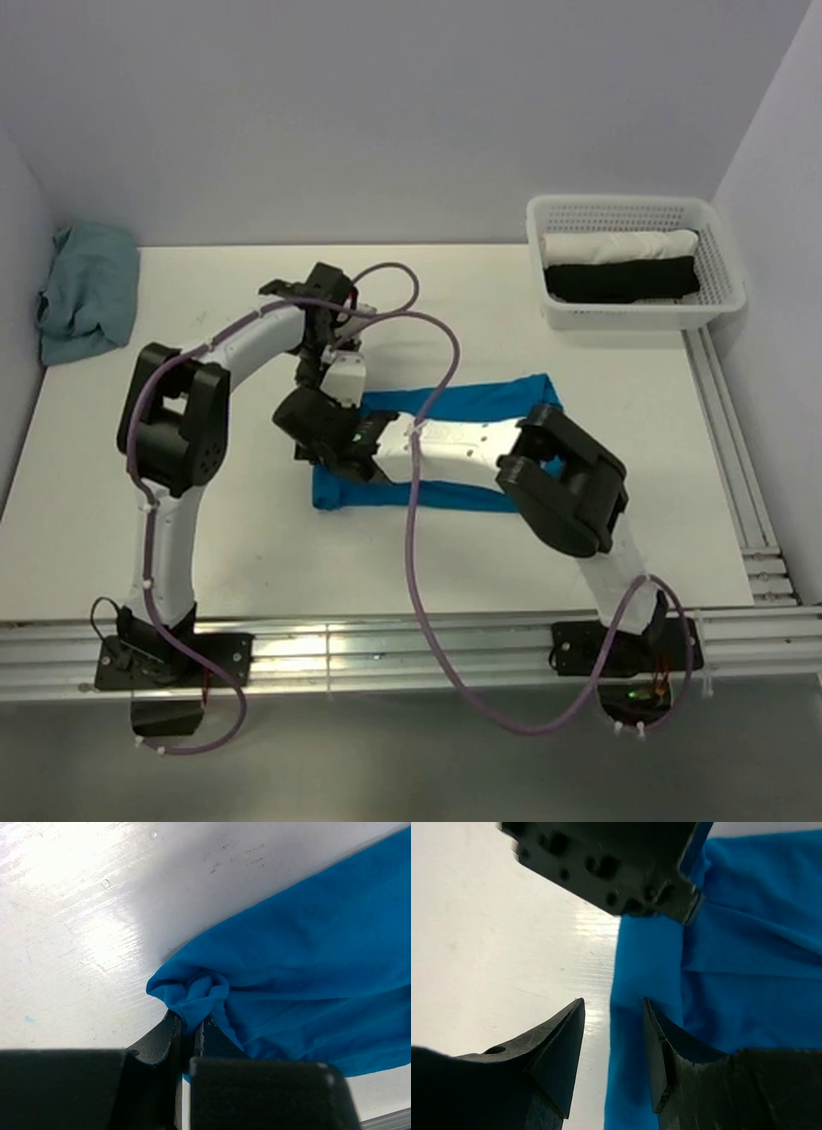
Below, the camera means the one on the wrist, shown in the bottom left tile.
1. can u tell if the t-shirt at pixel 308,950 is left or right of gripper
Right.
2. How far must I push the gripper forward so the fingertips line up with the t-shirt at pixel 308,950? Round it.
2 centimeters.
